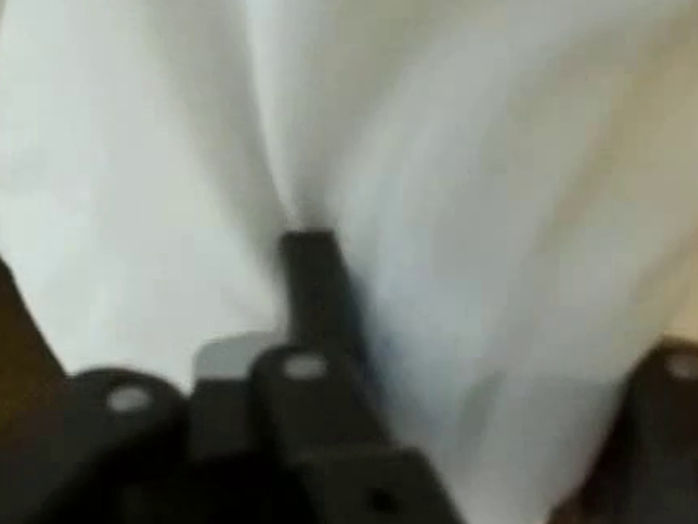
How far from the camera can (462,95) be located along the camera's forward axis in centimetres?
13.3

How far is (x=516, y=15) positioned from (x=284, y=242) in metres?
0.04

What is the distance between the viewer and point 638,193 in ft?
0.45

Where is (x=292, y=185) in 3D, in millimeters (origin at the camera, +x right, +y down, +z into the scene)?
(-7, -10, 149)

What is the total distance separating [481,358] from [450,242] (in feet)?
0.05

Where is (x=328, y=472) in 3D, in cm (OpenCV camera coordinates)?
(-0.2, 1.8, 10.3)

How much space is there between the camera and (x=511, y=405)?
143 mm

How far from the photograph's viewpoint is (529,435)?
0.473 feet

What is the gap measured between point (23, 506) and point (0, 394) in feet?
1.41

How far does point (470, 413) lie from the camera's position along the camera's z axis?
0.14 m

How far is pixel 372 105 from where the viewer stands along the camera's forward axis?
0.460 feet

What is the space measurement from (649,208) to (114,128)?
74 millimetres

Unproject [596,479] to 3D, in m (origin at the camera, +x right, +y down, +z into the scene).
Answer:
(0.028, 0.025, 0.146)

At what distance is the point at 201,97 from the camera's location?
156mm

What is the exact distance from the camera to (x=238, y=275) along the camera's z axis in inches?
6.23

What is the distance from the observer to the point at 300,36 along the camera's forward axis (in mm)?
138
